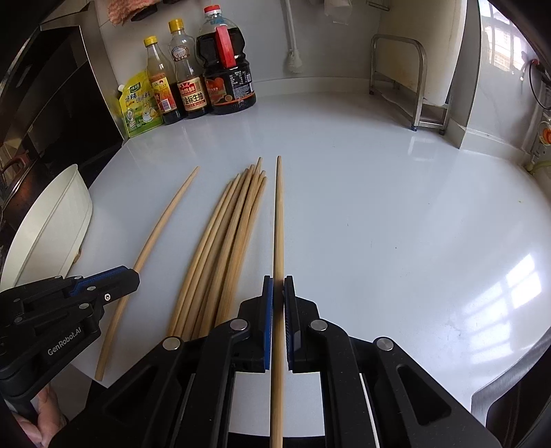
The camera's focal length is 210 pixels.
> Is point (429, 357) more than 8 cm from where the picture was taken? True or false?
true
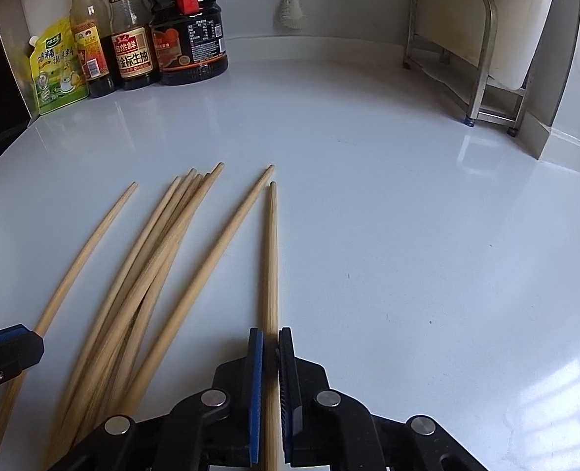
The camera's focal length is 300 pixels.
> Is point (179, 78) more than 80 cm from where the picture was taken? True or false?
false
